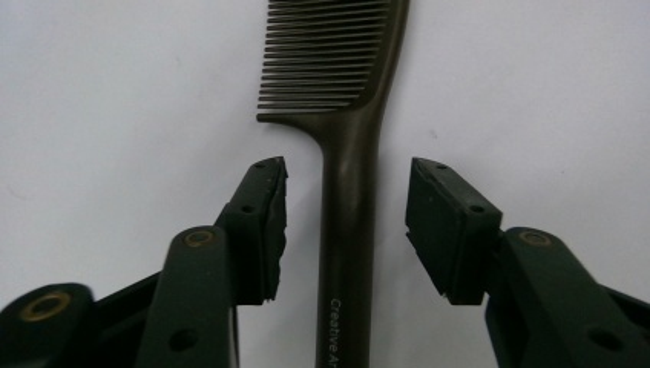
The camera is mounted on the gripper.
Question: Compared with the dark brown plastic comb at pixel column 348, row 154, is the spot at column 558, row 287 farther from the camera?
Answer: no

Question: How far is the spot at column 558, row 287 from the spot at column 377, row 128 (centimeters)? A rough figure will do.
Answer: I'd say 6 centimeters.

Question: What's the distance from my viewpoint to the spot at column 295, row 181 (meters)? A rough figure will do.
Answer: It's about 0.13 meters away.

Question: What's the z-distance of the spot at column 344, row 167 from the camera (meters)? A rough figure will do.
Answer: Depth: 0.10 meters.

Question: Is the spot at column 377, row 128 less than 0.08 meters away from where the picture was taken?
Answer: no

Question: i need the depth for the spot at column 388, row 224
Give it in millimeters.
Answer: Depth: 122 millimeters.

